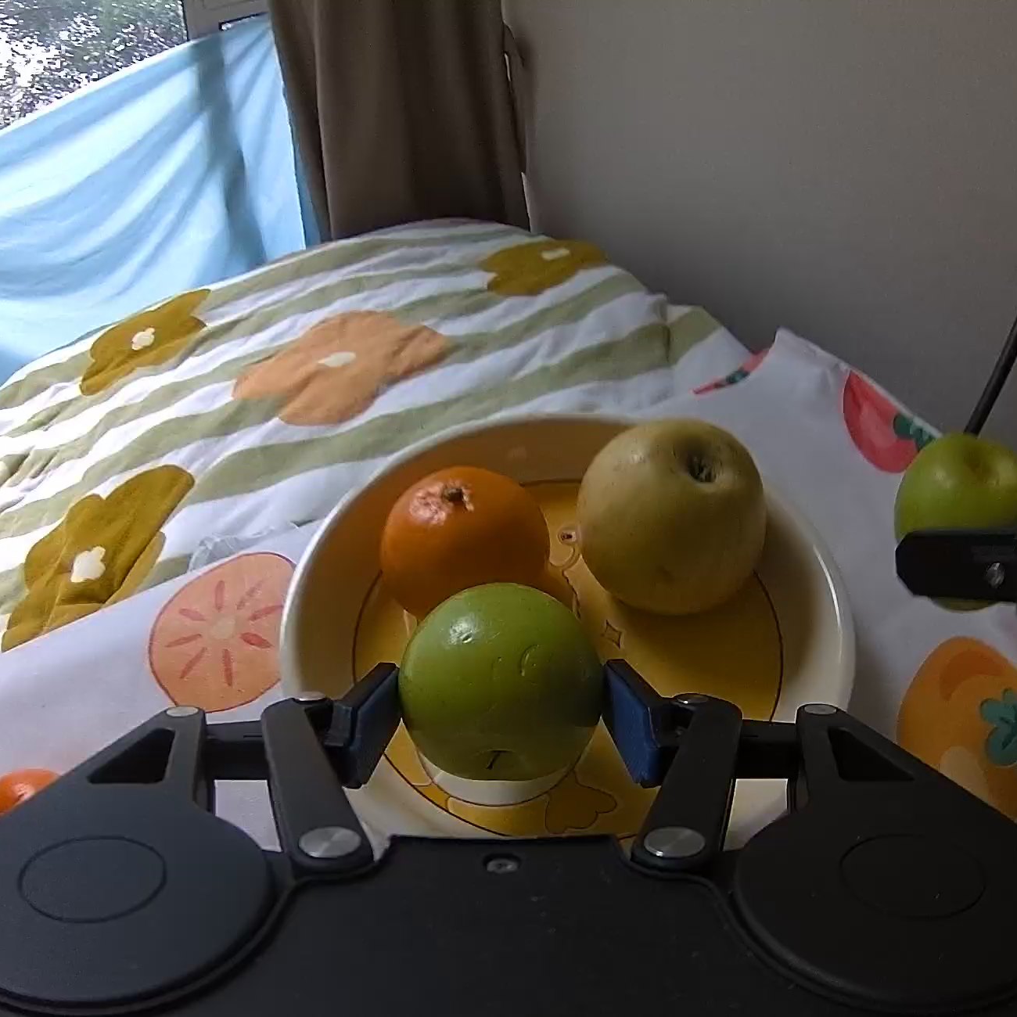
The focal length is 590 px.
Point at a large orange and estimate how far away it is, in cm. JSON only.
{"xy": [466, 527], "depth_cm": 19.5}
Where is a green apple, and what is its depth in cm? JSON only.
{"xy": [501, 676], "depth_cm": 12.5}
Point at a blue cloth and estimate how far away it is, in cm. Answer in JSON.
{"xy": [153, 185], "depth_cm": 99.8}
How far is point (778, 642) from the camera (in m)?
0.201
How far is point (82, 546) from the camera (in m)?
0.542
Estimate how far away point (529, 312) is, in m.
0.784
